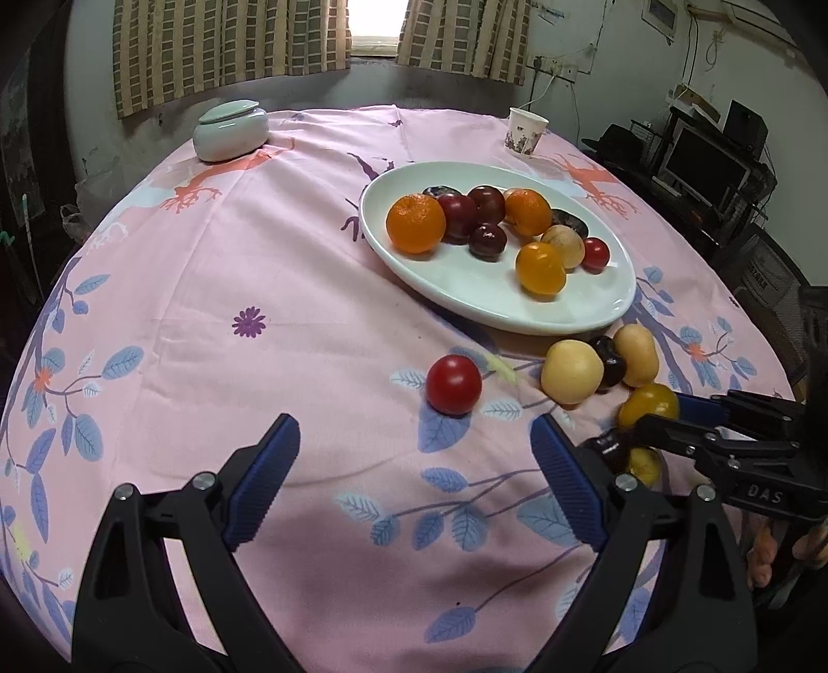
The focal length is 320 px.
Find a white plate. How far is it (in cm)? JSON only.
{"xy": [481, 290], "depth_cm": 23.2}
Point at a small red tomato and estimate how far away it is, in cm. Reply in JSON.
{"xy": [453, 382], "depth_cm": 16.0}
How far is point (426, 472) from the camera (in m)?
0.148
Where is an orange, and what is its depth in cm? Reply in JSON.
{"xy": [415, 223], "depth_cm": 22.4}
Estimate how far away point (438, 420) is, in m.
0.168
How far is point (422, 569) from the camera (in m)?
0.116
